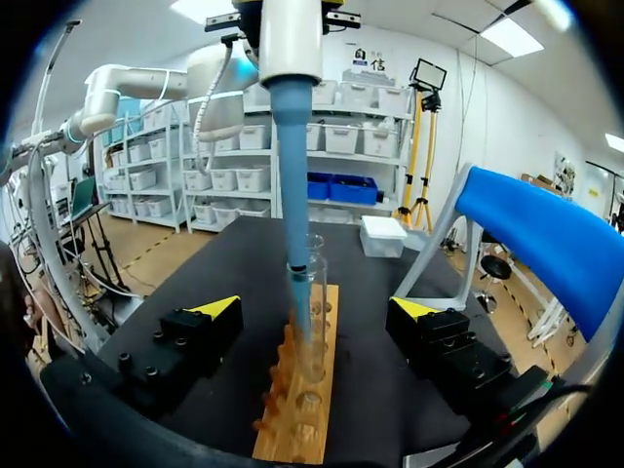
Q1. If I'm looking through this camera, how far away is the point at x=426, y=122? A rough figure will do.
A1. The depth is 184 cm.

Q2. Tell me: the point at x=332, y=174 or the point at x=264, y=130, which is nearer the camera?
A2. The point at x=264, y=130 is nearer the lens.

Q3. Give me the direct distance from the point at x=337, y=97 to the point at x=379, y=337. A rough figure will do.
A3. Estimated: 203 cm.

